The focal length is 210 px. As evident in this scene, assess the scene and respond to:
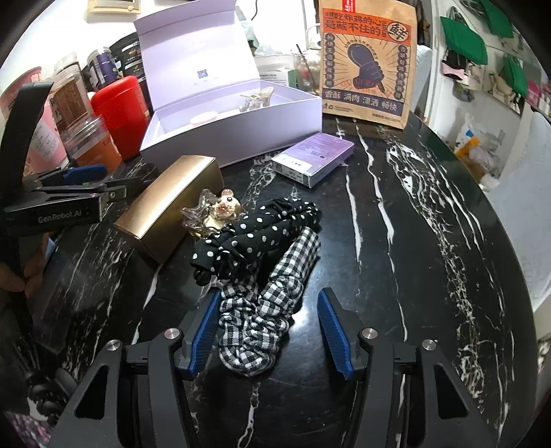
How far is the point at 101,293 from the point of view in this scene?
0.14 meters

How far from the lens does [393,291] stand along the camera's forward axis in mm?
122

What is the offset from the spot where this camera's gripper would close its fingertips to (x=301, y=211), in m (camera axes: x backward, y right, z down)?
(-0.014, 0.020, -0.053)

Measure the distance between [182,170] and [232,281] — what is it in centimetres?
12.0

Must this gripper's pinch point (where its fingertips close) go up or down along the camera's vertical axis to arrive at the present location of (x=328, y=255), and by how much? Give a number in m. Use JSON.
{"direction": "up", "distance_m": 0.022}

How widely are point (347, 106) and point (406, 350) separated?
0.35m

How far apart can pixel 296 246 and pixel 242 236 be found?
37 mm

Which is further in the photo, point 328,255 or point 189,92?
point 189,92

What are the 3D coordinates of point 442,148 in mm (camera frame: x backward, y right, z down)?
(-241, 280, -142)

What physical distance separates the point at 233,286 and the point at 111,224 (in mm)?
198

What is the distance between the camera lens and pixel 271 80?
37.8cm

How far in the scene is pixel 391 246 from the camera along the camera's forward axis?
0.14 meters

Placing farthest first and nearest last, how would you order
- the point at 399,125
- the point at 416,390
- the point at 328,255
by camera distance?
the point at 399,125 > the point at 328,255 > the point at 416,390

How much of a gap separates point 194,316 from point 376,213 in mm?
159

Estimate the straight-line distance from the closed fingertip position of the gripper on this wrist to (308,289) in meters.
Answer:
0.02

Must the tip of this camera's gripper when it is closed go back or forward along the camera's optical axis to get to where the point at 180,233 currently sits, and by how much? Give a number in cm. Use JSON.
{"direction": "forward", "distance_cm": 3.5}

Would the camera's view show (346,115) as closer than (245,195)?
No

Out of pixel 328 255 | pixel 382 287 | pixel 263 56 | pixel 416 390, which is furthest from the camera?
pixel 263 56

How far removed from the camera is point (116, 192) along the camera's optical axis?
5.35 inches

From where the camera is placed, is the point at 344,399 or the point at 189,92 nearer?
the point at 344,399

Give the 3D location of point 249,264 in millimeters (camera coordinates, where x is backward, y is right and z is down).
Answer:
(-109, -12, 15)

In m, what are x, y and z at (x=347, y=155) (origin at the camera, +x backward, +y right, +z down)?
(-0.216, 0.085, -0.089)

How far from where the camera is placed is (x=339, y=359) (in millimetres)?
69

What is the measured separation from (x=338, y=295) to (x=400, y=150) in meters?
0.23

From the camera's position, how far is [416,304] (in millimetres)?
113

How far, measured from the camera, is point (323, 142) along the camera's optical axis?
0.726 feet

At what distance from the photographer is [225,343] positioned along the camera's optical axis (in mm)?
94
